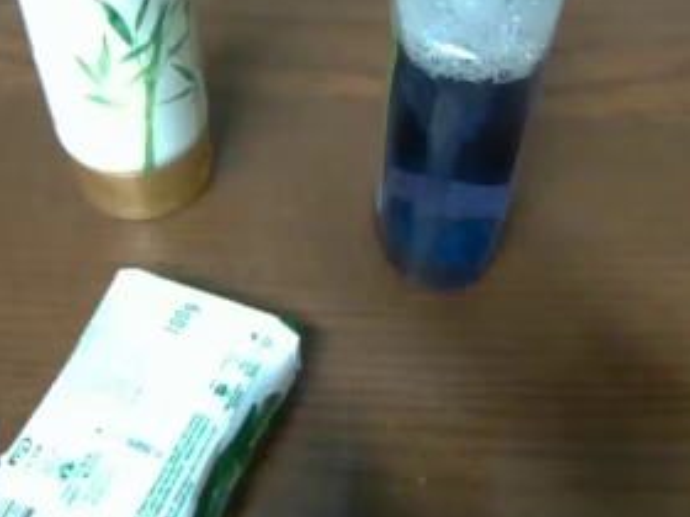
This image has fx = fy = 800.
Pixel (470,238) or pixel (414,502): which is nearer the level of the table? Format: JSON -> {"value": "pixel (414,502)"}
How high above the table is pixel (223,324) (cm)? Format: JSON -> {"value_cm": 3.0}
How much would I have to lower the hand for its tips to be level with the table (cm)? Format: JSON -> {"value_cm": 12.2}
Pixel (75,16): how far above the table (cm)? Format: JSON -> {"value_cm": 8.7}
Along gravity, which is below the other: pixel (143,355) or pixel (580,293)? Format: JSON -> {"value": "pixel (580,293)"}
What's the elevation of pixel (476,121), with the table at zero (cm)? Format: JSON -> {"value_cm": 7.5}
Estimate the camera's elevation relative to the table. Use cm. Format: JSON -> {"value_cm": 21.6}
